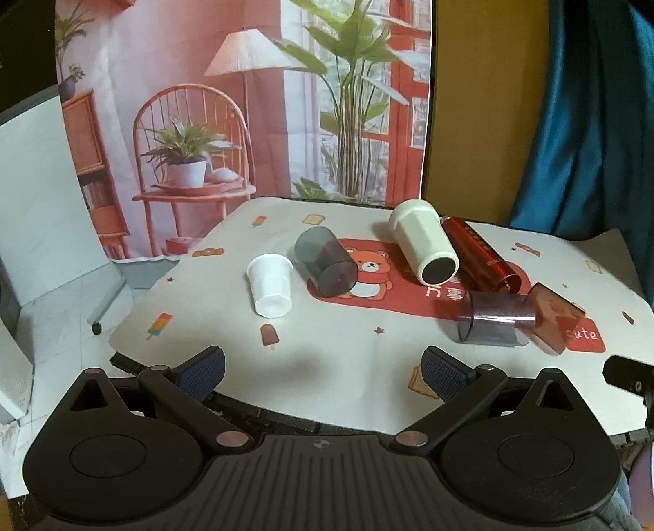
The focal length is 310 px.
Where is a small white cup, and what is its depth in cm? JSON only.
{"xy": [269, 271], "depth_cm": 39.7}
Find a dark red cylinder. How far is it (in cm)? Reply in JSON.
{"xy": [480, 262], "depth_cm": 42.1}
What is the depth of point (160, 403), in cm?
7.2
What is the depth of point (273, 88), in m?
0.698
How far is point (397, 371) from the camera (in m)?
0.334
